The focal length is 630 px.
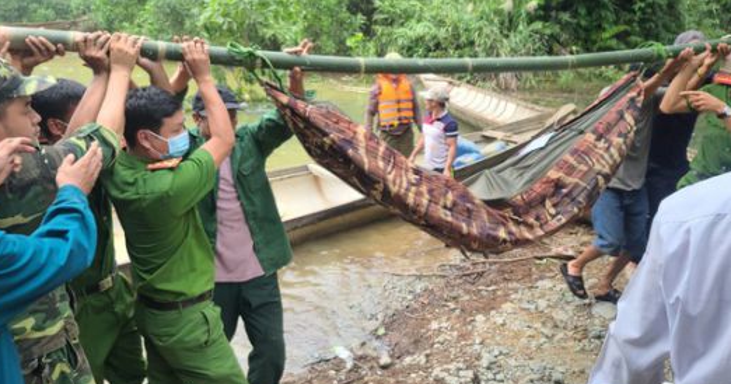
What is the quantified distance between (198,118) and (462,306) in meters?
2.26

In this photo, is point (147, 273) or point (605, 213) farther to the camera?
point (605, 213)

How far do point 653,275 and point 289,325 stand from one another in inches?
130

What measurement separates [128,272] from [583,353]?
9.26ft

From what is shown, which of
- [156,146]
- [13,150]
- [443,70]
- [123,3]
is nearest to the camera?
[13,150]

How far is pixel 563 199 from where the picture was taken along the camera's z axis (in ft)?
9.07

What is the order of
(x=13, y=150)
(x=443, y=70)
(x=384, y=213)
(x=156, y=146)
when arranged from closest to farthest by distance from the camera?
(x=13, y=150), (x=156, y=146), (x=443, y=70), (x=384, y=213)

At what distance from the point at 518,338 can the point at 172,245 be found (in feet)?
7.27

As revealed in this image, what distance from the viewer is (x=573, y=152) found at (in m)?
2.84

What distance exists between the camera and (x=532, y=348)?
3.41 metres

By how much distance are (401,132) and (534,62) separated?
287cm

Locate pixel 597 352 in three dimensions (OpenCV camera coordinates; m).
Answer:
(1.24, 0.85, 3.32)

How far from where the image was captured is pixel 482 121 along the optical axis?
31.1ft

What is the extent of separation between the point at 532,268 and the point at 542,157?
1672 mm

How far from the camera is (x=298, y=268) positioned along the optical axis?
5097 millimetres

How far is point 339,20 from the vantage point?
15.0 metres

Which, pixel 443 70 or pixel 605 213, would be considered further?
pixel 605 213

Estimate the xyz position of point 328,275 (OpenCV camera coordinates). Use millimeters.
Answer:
(-294, 662, 4994)

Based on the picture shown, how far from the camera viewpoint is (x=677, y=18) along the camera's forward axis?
505 inches

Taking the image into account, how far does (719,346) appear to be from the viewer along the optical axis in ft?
3.82

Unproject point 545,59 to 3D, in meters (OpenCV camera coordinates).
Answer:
(0.76, -0.56, 2.63)

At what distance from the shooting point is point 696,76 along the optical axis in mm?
2795

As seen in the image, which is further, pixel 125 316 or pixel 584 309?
pixel 584 309
